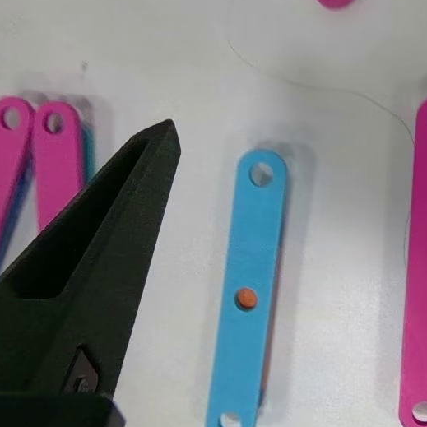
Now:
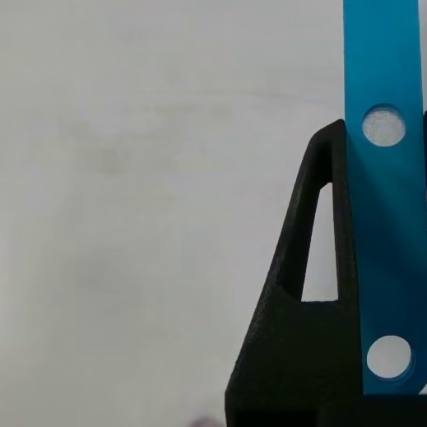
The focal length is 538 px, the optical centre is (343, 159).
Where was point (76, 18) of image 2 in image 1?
out of view
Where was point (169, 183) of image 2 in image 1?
out of view
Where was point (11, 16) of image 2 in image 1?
out of view
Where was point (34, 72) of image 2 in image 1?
out of view
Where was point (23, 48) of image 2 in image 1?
out of view
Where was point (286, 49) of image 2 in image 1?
out of view
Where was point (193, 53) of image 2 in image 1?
out of view
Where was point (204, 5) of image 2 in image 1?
out of view
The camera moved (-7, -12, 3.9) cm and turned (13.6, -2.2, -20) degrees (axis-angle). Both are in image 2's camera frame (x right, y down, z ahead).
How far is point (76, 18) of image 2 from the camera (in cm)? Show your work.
Match in image 1: out of view, so can't triangulate
Estimated depth ≈ 26.5 cm
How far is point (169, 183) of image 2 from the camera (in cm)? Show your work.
Match in image 1: out of view, so can't triangulate
Estimated depth ≈ 23.5 cm
